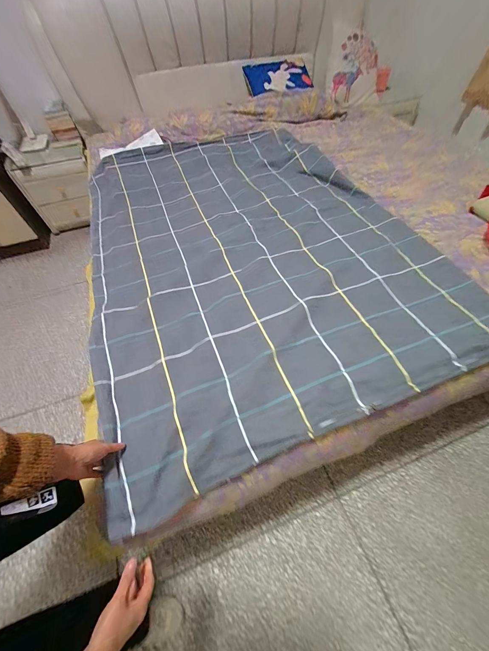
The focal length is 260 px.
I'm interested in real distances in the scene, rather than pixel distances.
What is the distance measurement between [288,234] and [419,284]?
0.471 meters

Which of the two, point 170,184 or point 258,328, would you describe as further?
point 170,184

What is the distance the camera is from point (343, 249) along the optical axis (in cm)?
86.7

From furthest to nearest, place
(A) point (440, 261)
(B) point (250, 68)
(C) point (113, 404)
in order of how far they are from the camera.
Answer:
(B) point (250, 68)
(A) point (440, 261)
(C) point (113, 404)

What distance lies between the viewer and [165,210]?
3.752 ft

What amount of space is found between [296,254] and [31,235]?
2180 mm

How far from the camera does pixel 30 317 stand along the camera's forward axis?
1.557 meters

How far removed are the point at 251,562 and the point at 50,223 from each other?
7.502 feet

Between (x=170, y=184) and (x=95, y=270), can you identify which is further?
(x=170, y=184)

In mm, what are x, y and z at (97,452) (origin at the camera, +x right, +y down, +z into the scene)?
(-271, 238, 474)

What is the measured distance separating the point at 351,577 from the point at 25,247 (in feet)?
8.190

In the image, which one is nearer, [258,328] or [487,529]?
[258,328]

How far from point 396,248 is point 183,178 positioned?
1.008m

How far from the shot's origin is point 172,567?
826mm

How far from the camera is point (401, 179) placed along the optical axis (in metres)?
1.156

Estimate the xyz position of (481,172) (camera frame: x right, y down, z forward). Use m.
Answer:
(1.091, -0.699, 1.162)

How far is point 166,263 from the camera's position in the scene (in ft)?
3.042

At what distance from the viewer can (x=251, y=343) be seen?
66.2cm

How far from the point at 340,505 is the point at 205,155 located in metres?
1.644

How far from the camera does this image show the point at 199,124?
58.70 inches

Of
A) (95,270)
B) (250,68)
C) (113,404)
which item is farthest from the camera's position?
(250,68)

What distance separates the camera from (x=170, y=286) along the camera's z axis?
0.830 m

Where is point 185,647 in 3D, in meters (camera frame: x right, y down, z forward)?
(-0.174, 0.959, 0.710)
